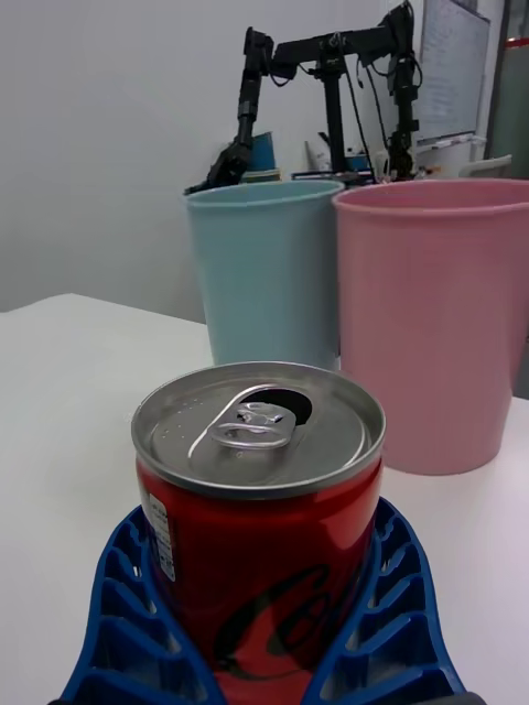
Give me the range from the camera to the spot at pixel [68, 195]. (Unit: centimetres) The depth is 144.1 cm.
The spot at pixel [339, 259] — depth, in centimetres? Its depth is about 35.1 cm.
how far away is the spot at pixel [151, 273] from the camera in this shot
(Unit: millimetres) About 1793 mm from the camera.
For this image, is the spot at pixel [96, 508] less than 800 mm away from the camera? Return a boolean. True
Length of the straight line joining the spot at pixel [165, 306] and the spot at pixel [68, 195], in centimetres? Roughly 60.7 cm in a straight line.
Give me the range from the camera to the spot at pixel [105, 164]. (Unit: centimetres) It's about 152.3 cm away.
